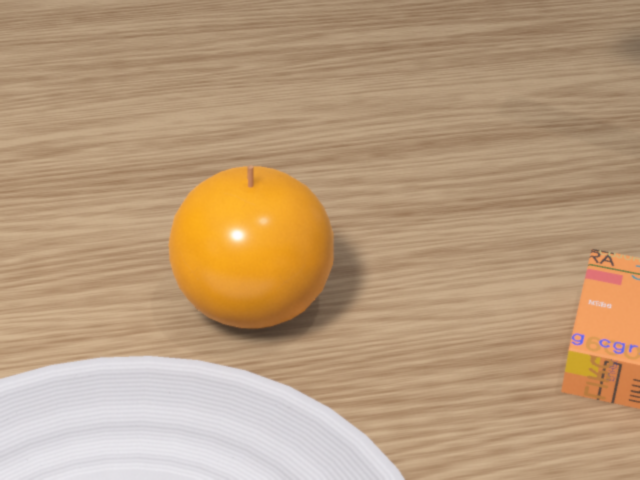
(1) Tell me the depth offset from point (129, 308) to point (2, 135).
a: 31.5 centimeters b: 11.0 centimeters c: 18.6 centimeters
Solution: b
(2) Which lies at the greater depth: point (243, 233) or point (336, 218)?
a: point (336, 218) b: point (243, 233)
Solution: a
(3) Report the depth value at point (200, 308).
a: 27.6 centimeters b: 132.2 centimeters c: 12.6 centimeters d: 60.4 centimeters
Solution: d
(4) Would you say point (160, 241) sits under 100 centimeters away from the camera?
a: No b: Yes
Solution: b
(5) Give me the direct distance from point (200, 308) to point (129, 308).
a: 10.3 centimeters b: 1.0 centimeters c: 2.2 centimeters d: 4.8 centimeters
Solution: d
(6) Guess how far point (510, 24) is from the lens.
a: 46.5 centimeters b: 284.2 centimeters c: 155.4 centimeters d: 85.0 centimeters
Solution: d
